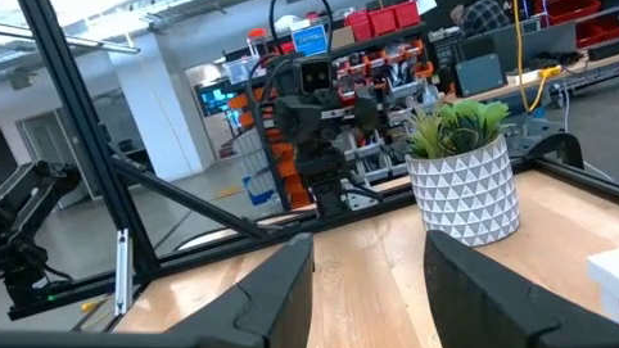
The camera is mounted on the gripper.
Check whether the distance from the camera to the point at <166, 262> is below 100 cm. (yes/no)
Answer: Yes.
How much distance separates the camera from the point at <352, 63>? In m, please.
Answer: About 2.11 m.
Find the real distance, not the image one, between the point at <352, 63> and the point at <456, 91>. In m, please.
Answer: About 0.57 m.
